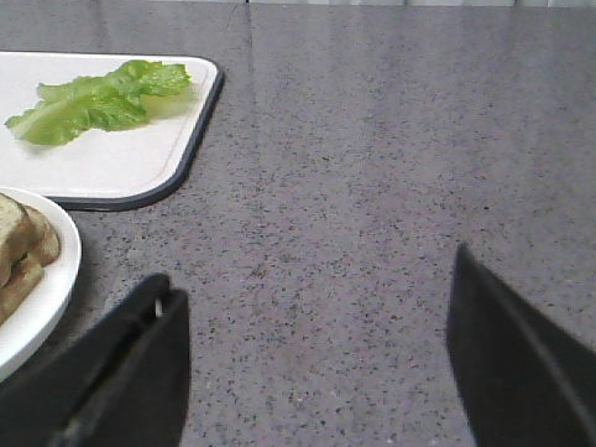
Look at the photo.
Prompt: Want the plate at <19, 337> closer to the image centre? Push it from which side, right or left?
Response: Left

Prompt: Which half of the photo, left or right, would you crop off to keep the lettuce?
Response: Right

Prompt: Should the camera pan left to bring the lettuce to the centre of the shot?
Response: Yes

